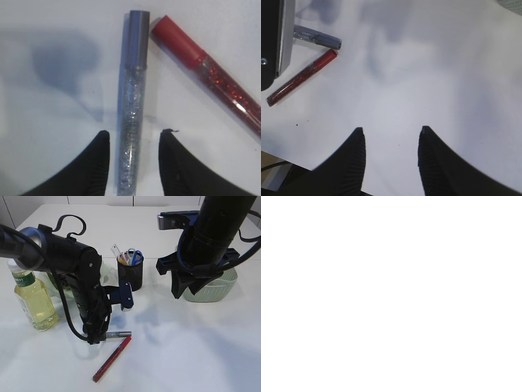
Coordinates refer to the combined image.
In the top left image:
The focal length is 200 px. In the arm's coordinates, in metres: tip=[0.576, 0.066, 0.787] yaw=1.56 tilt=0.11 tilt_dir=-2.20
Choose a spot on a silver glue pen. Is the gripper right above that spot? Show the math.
Silver glue pen: pixel (132, 110)
Where the gripper would land: (135, 133)
Gap right in the picture ~ -0.002 m
Gap up in the picture ~ 0.016 m
Picture right, in the arm's axes = (cos(yaw), sin(yaw)) = (cos(1.56), sin(1.56)) = (0.011, 1.000)
Picture up, in the arm's axes = (-sin(yaw), cos(yaw)) = (-1.000, 0.011)
Move = gap right * picture right + gap up * picture up = -0.002 * (0.011, 1.000) + 0.016 * (-1.000, 0.011) = (-0.016, -0.002) m
Target = tip + move = (0.576, 0.066) + (-0.016, -0.002) = (0.560, 0.064) m
Length of the move = sqrt((-0.016)**2 + (-0.002)**2) = 0.016 m
Lined up (within 0.02 m)? 0.016 < 0.02, so yes
